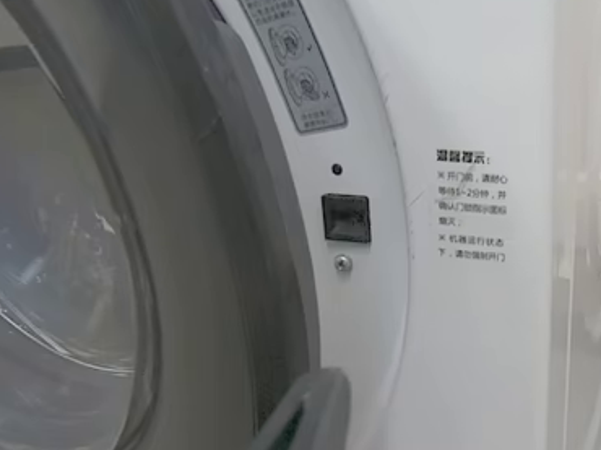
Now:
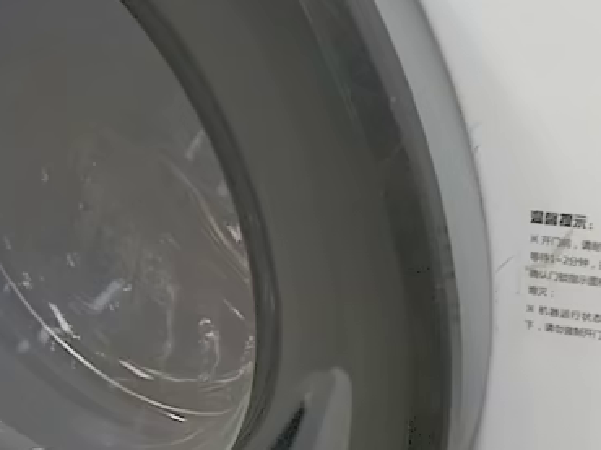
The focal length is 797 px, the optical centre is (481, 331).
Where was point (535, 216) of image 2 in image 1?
[440, 155]
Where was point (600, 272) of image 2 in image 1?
[499, 201]
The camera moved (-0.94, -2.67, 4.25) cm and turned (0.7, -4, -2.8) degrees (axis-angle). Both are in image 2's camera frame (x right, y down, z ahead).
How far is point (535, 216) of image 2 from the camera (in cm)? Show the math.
Match in image 1: (440, 155)
Lens distortion: small
Without the rotation = (440, 155) rotated by (-0.7, 4, 2.8) degrees = (504, 165)
Shift in y = 165 - 216 = -51 px
Pixels from centre = 165 - 331 = -166 px
Depth = (focal length * move down - pixels from centre * move ahead) / shift = (797 * (-2.67) - (-166) * 4.25) / (-51) = (-2127.99 - (-705.5)) / (-51) = -1422.49 / (-51) = 27.9 cm
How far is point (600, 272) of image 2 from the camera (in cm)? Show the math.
Match in image 1: (499, 201)
Lens distortion: small
Without the rotation = (499, 201) rotated by (-0.7, 4, 2.8) degrees = (561, 213)
Shift in y = 213 - 272 = -59 px
Pixels from centre = 213 - 331 = -118 px
Depth = (focal length * move down - pixels from centre * move ahead) / shift = (797 * (-2.67) - (-118) * 4.25) / (-59) = (-2127.99 - (-501.5)) / (-59) = -1626.49 / (-59) = 27.6 cm
